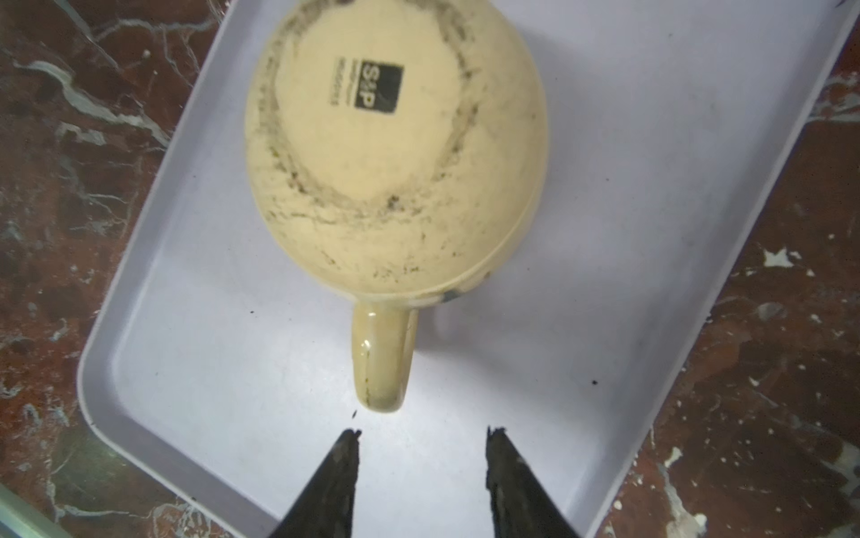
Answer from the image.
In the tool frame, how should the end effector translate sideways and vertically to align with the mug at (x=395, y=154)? 0.4 centimeters to the left; 7.8 centimeters up
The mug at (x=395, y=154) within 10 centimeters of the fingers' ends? Yep
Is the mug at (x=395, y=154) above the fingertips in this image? Yep
